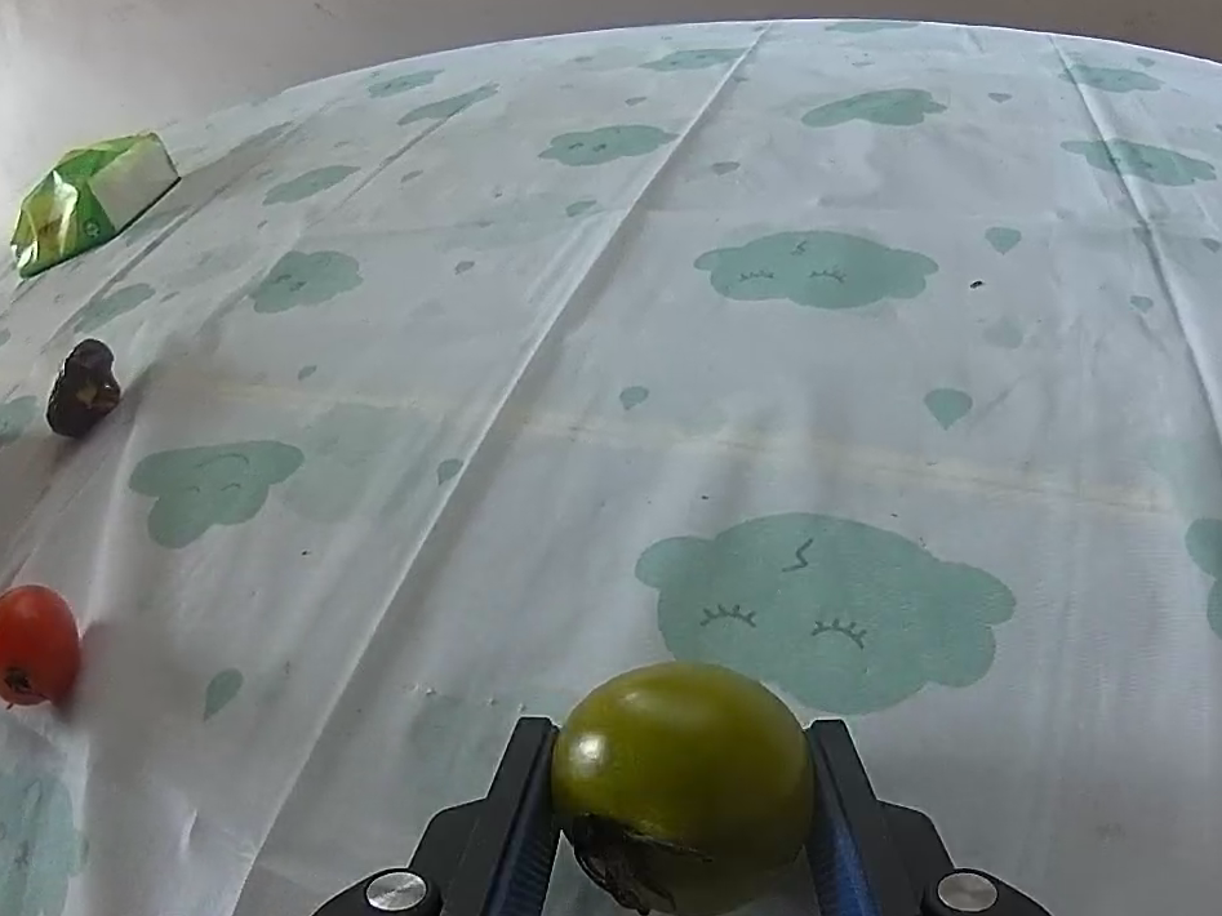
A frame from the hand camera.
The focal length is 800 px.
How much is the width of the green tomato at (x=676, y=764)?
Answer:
Around 36 mm across.
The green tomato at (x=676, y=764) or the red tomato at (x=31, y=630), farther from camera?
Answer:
The red tomato, by depth.
